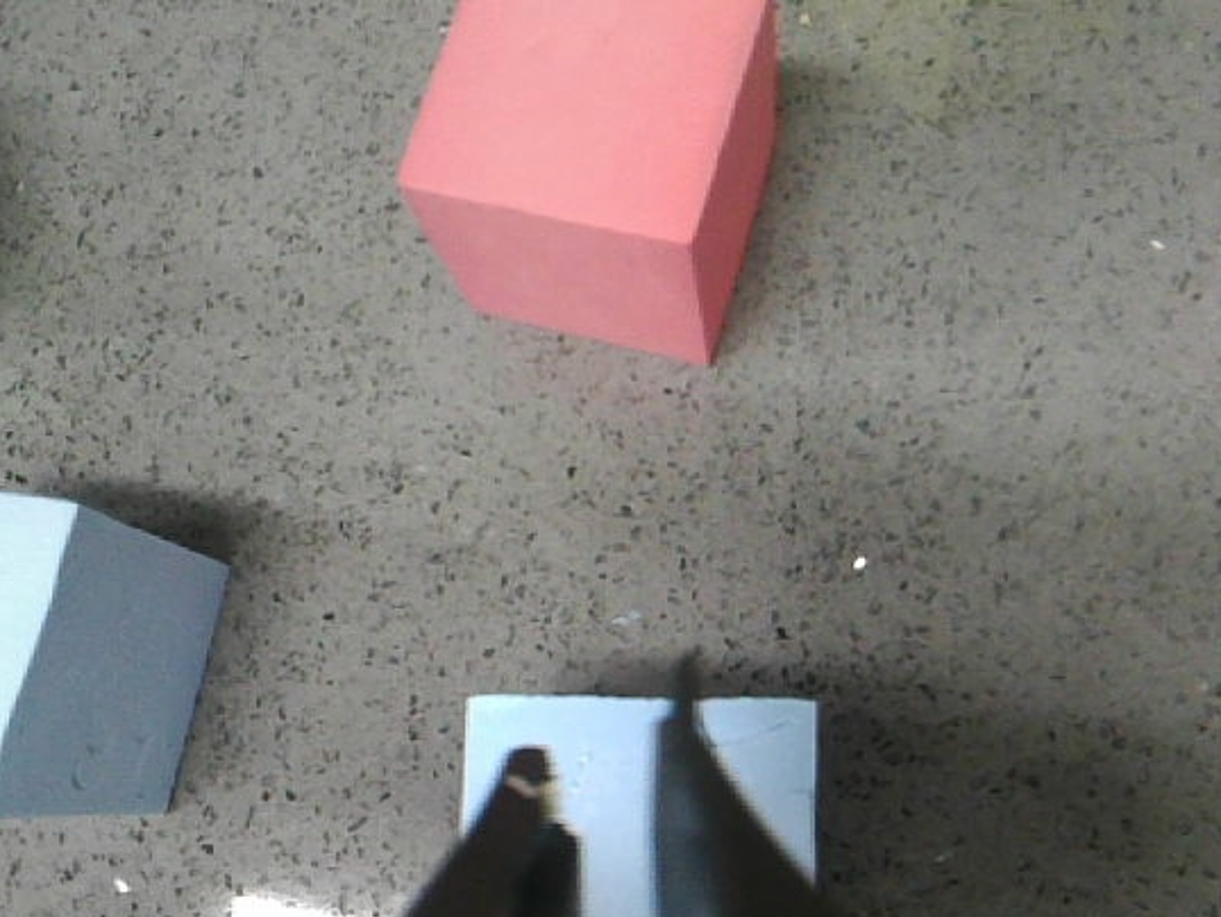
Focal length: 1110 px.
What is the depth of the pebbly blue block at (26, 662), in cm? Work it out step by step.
Real size ≈ 5.8 cm
Edge pixels: (3, 816), (51, 500)
Size in the image = √((51 − 3)² + (816 − 500)²) = 320 px
Distance = focal length × real size ÷ size in the image = 1110 × 5.8 ÷ 320 = 20.1 cm
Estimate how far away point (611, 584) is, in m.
0.25
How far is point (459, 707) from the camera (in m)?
0.25
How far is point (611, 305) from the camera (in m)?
0.24
